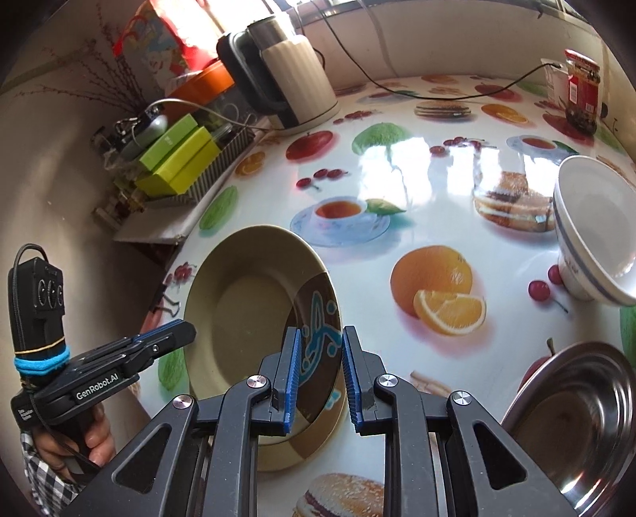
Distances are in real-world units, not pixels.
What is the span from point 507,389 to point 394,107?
42.0cm

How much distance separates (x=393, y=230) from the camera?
21.0 cm

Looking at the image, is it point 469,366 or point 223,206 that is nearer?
point 469,366

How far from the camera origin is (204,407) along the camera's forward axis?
66 mm

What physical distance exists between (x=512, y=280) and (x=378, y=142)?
242 mm

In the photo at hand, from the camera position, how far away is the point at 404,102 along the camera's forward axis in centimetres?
33.6

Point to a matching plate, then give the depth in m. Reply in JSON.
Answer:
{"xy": [314, 441], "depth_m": 0.135}

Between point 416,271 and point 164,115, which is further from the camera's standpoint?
point 164,115

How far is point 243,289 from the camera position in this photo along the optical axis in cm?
16.2

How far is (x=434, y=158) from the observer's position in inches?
9.29

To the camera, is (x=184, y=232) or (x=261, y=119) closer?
(x=184, y=232)

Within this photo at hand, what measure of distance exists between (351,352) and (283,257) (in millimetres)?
73

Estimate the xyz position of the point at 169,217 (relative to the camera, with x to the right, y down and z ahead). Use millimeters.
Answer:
(-337, -120, 474)

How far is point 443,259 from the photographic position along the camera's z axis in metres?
0.176

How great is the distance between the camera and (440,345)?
0.146 metres

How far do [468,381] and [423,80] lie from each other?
55.3 centimetres

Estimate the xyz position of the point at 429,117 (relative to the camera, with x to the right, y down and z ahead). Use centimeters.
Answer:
(16.5, -22.5, 28.2)

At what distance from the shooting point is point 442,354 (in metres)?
0.142
